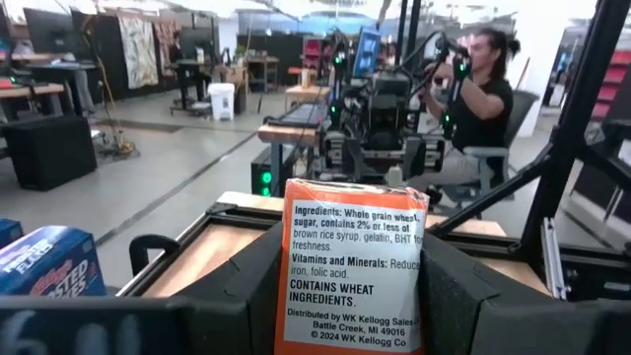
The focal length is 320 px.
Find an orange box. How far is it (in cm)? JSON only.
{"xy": [353, 225], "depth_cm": 8.2}
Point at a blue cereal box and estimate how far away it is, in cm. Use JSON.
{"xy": [49, 261], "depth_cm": 20.2}
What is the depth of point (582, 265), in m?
0.670
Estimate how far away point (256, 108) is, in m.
6.481
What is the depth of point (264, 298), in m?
0.073
